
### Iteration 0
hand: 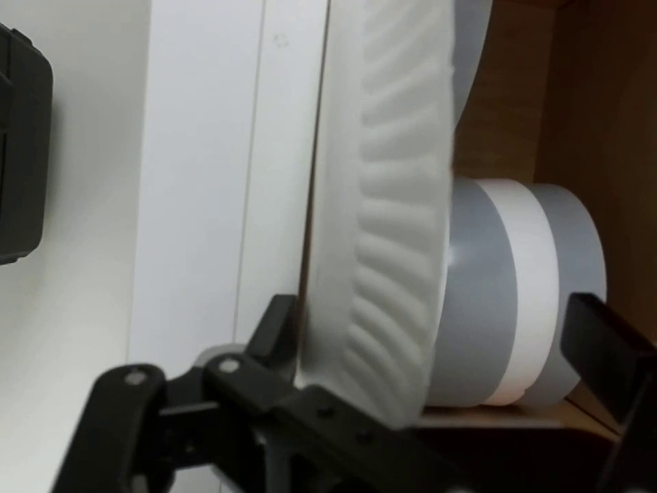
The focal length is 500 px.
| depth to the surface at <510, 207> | 33 cm |
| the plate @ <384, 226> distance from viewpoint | 13 cm |
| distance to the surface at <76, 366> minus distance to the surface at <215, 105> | 34 cm |

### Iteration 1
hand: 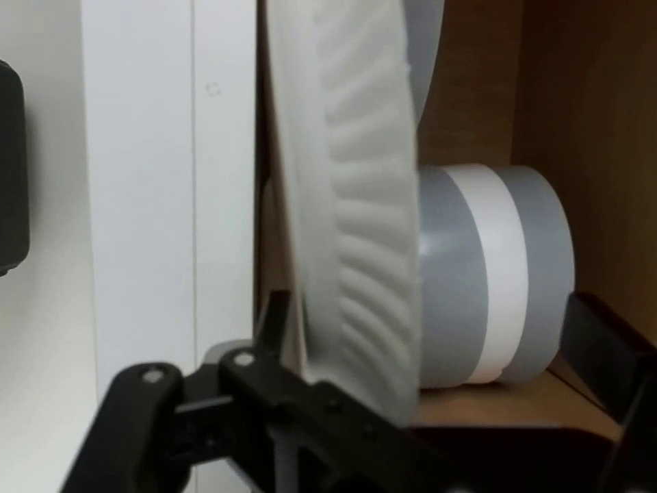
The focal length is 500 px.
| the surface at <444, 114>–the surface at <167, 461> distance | 46 cm |
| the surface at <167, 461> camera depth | 10 cm |

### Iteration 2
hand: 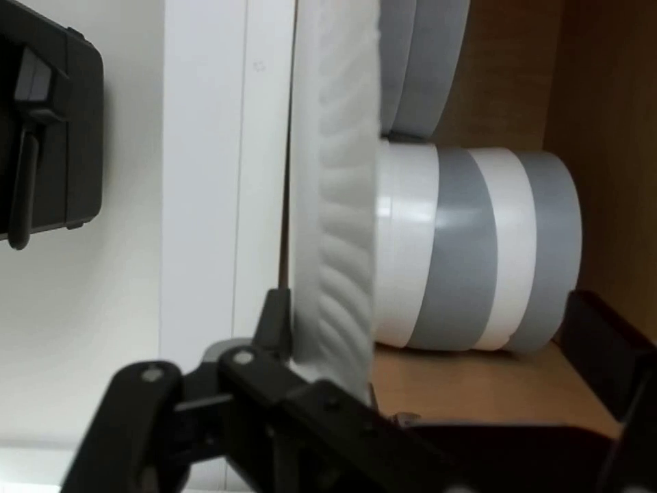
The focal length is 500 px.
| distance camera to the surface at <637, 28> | 39 cm |
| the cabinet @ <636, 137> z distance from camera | 38 cm |
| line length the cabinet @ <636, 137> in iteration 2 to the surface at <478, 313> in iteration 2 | 18 cm |

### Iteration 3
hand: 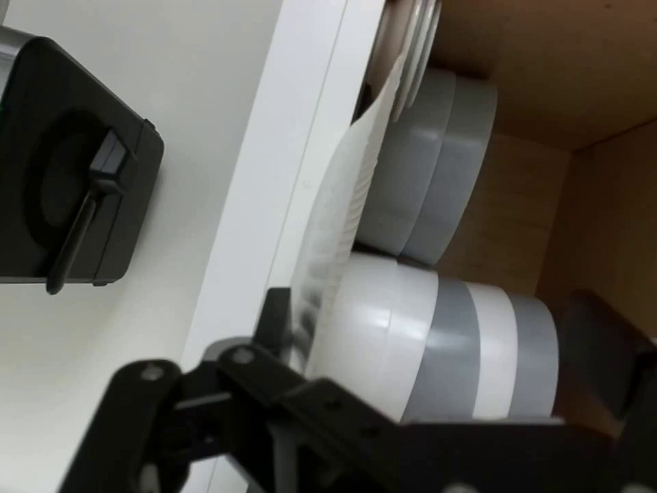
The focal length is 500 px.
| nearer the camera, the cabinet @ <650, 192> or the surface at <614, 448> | the surface at <614, 448> |
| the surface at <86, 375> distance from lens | 59 cm |
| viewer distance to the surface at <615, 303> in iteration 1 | 36 cm |
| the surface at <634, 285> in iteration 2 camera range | 37 cm |
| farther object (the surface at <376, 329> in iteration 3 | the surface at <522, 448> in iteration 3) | the surface at <376, 329> in iteration 3 |
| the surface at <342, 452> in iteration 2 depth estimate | 8 cm |
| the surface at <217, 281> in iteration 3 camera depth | 25 cm |
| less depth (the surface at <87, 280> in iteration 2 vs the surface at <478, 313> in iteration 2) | the surface at <478, 313> in iteration 2 |
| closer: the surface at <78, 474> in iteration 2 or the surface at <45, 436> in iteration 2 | the surface at <78, 474> in iteration 2 |
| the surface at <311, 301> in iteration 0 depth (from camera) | 16 cm |
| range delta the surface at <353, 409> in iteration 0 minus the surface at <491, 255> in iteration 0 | -22 cm |
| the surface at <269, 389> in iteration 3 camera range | 10 cm |
